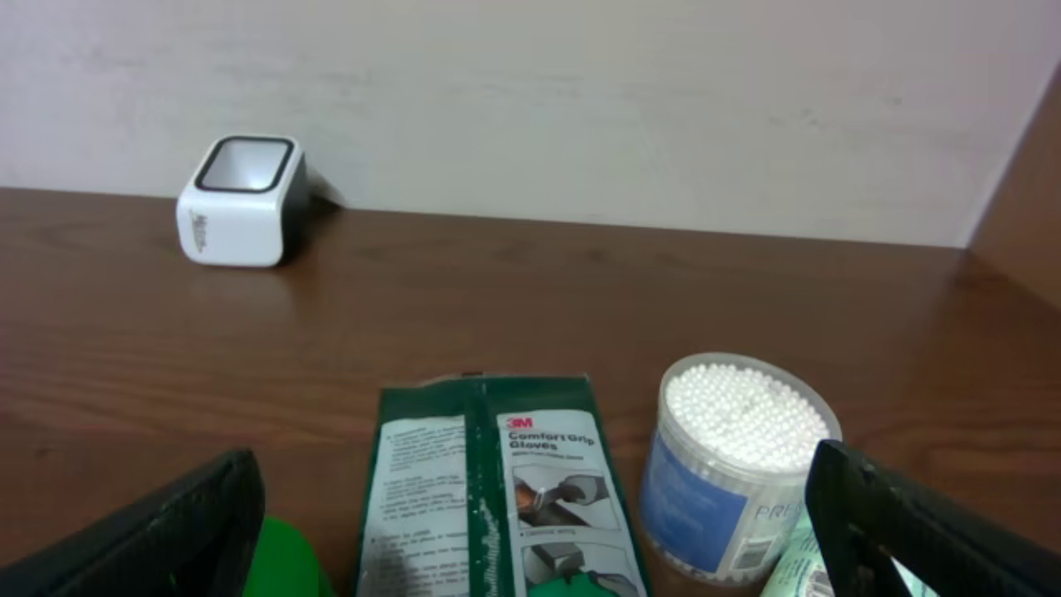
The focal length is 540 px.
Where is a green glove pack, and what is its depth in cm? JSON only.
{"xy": [494, 519], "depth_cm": 25.9}
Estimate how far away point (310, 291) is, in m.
0.455
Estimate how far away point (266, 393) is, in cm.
34.6
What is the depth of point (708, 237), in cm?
62.0
